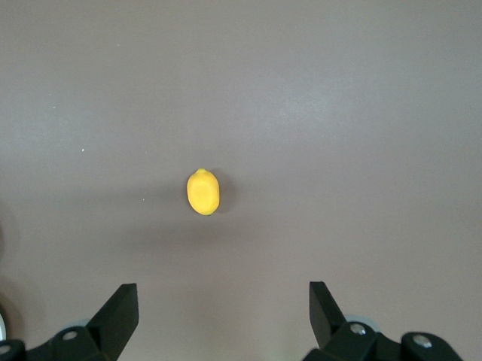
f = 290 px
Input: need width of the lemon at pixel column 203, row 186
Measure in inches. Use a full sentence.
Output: The lemon at pixel column 203, row 186 measures 2.3 in across.
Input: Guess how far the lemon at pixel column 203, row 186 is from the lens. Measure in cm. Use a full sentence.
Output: The lemon at pixel column 203, row 186 has a depth from the camera of 54.7 cm.
